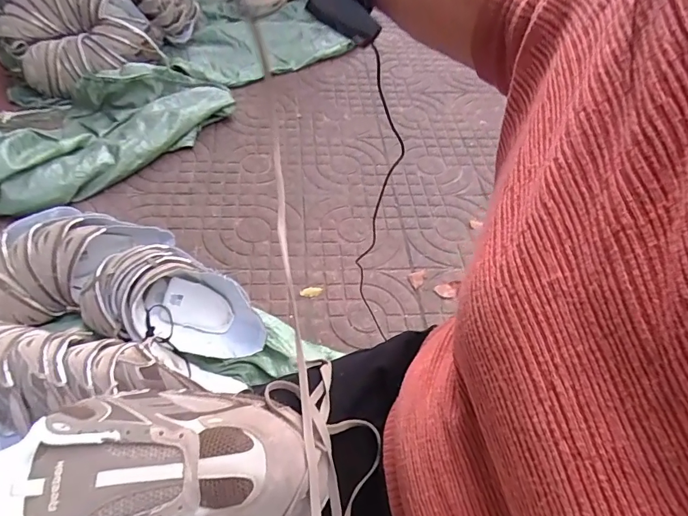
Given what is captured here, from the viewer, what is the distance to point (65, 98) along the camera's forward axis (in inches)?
45.37

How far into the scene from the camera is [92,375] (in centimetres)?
62.3

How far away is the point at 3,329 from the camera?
65.3 cm

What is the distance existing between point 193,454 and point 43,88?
120.2cm

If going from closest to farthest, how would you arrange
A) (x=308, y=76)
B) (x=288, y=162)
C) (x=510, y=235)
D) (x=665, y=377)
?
(x=665, y=377) < (x=510, y=235) < (x=288, y=162) < (x=308, y=76)

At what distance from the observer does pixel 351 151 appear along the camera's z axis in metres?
1.280

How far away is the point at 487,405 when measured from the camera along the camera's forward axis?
0.231m

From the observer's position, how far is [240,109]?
4.255 ft

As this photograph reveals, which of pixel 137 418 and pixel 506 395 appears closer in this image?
pixel 506 395

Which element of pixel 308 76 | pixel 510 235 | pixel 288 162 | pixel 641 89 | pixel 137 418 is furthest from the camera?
pixel 308 76

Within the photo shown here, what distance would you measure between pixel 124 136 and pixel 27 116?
0.308 meters

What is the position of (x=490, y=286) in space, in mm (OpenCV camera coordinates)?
(80, 16, 242)

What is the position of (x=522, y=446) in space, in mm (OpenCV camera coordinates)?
(85, 90, 208)

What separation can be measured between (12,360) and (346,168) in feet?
2.948

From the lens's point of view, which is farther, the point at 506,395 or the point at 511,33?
the point at 511,33

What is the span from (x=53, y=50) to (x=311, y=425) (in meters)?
1.239

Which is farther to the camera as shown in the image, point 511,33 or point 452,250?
point 452,250

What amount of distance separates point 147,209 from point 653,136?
103.7 cm

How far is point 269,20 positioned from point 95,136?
2.856ft

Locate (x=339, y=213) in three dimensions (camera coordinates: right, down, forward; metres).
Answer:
(-0.015, -0.113, 1.114)

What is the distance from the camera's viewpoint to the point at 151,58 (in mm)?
1246

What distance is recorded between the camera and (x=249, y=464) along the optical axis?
32.1 centimetres

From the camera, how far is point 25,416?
592 millimetres
